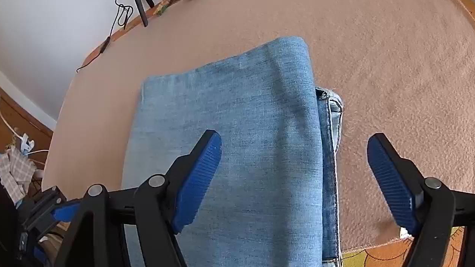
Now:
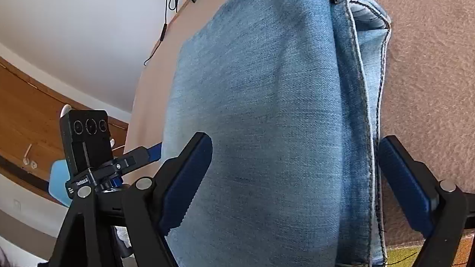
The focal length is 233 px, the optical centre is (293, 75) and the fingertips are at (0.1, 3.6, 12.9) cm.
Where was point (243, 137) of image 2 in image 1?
[248, 182]
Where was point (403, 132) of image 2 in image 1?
[347, 181]
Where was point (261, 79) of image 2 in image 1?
[263, 142]
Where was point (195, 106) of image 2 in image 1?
[176, 147]
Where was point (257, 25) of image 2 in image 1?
[255, 98]
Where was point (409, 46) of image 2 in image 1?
[354, 126]
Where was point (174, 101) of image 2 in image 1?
[142, 134]
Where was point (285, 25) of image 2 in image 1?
[283, 107]
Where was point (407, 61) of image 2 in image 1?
[352, 137]
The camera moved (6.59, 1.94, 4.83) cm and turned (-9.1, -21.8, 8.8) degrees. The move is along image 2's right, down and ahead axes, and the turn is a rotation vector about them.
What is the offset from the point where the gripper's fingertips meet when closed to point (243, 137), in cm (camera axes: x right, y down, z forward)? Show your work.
Match in image 1: (248, 182)
Lens distortion: large, but it mostly cancels out here
Corrected for the turn = (248, 182) rotated by (9.1, 21.8, -8.8) degrees = (351, 139)
Shift in x = 351 - 243 = 108 px
Pixels from centre = 351 - 293 = 58 px
Depth = (focal length × move right - pixels from centre × move ahead) / shift = (233 × 6.59 - 58 × 4.83) / 108 = (1535.47 - 280.14) / 108 = 1255.33 / 108 = 11.6 cm
Right of the camera = (x - centre x) × depth / focal length = (243 - 293) × 11.6 / 233 = -2.5 cm
Down from the camera = (y - centre y) × depth / focal length = (137 - 75) × 11.6 / 233 = 3.1 cm
From the fingertips = (right, down, depth) - fingertips = (-2.5, 3.1, 11.6) - (0.1, 3.6, 12.9) = (-2.6, -0.5, -1.3) cm
Is that point where the fingertips would close? maybe
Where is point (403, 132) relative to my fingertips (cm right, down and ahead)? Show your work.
Match in image 1: (347, 181)
Lens distortion: large, but it mostly cancels out here
Corrected for the turn = (347, 181) rotated by (9.1, 21.8, -8.8) degrees = (464, 137)
Shift in x = 464 - 403 = 61 px
Pixels from centre = 464 - 293 = 171 px
Depth = (focal length × move right - pixels from centre × move ahead) / shift = (233 × 6.59 - 171 × 4.83) / 61 = (1535.47 - 825.93) / 61 = 709.54 / 61 = 11.6 cm
Right of the camera ≈ 6.0 cm
Down from the camera ≈ 3.2 cm
From the fingertips = (right, down, depth) - fingertips = (6.0, 3.2, 11.6) - (0.1, 3.6, 12.9) = (5.9, -0.4, -1.3) cm
Is that point where the fingertips would close? no
